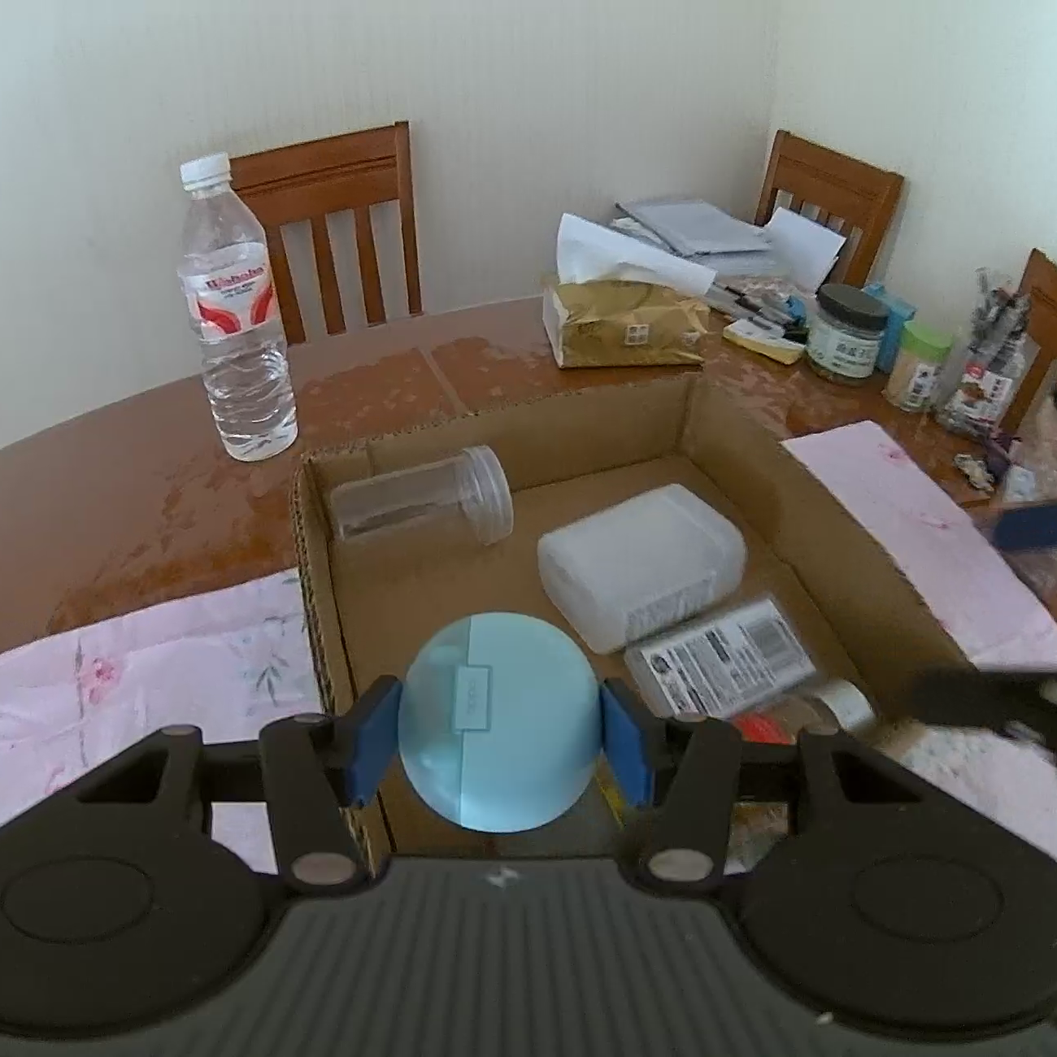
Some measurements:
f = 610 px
width across the white plastic container located at (646, 563)	6.4 centimetres
the white plastic container located at (646, 563) size along longest axis	9.4 centimetres
the white plastic container located at (646, 563) observed depth	26.9 centimetres
the white plastic container located at (646, 563) distance from the cardboard box located at (579, 453)	11.8 centimetres
